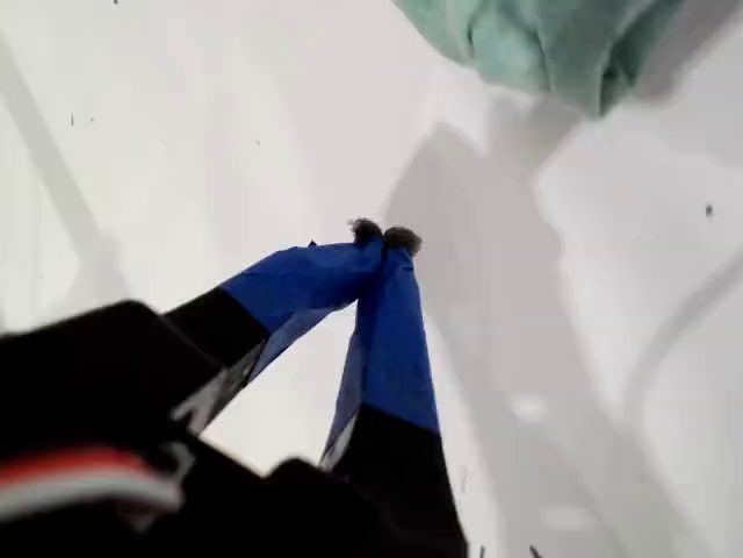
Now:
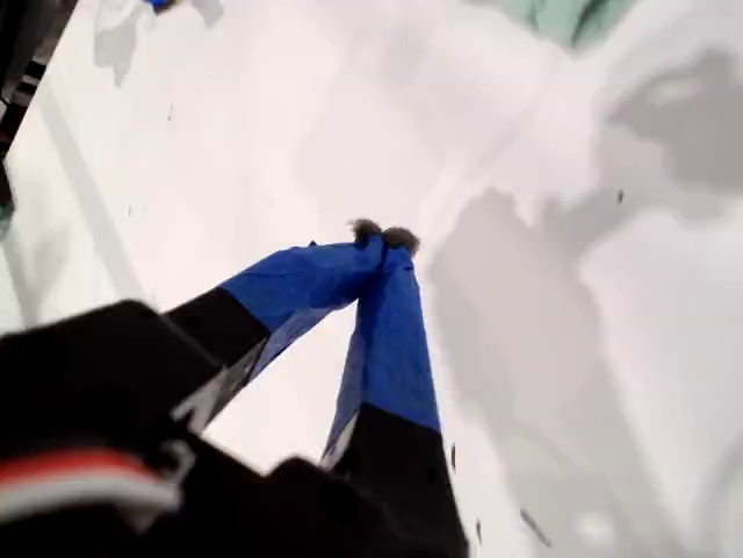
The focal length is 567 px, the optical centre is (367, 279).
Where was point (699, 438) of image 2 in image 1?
[728, 518]
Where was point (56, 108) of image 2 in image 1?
out of view
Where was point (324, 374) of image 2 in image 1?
[316, 373]
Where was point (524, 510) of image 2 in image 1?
[530, 543]
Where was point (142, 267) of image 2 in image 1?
[90, 216]
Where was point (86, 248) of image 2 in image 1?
[16, 179]
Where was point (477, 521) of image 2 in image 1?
[479, 542]
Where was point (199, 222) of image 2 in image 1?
[161, 177]
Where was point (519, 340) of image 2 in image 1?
[544, 382]
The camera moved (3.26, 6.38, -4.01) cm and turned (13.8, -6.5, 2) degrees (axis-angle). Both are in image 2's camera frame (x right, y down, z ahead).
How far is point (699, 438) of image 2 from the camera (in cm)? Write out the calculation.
Match in image 1: (728, 518)
Lens distortion: small
Corrected for the turn = (728, 518) rotated by (-13.8, 6.5, -2) degrees = (907, 717)
Disparity in y = 717 − 438 = 279 px
Pixels from centre = 717 − 279 = 438 px
Depth = (focal length × move down − pixels from centre × move ahead) ÷ disparity = (567 × 6.38 − 438 × (-4.01)) ÷ 279 = (3617.46 − (-1756.38)) ÷ 279 = 5373.84 ÷ 279 = 19.3 cm
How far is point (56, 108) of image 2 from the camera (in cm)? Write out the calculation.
Match in image 1: out of view, so can't triangulate
Depth by eye ≈ 49.2 cm
